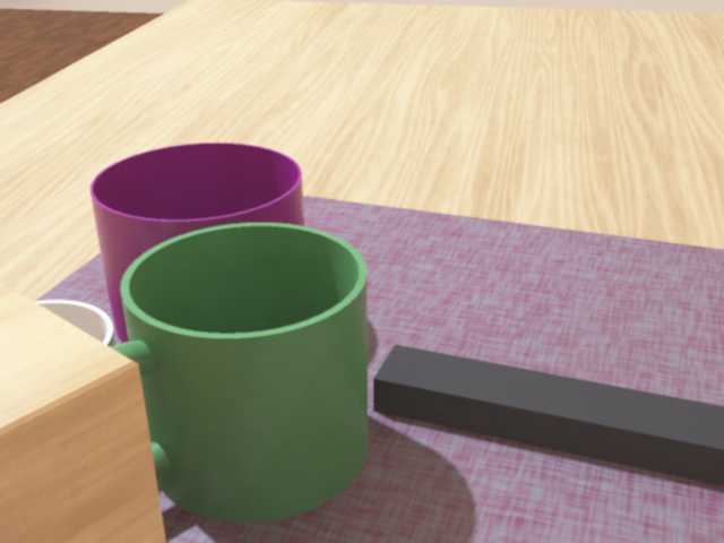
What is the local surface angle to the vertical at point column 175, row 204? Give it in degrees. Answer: About 1 degree.
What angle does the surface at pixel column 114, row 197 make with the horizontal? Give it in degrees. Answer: About 90 degrees.
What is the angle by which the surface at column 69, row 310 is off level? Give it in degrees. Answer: About 89 degrees.
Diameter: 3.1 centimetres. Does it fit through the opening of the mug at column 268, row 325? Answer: Yep.
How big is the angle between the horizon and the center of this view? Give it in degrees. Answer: About 28 degrees.
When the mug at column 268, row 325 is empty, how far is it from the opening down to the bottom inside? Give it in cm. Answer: About 6.0 centimetres.
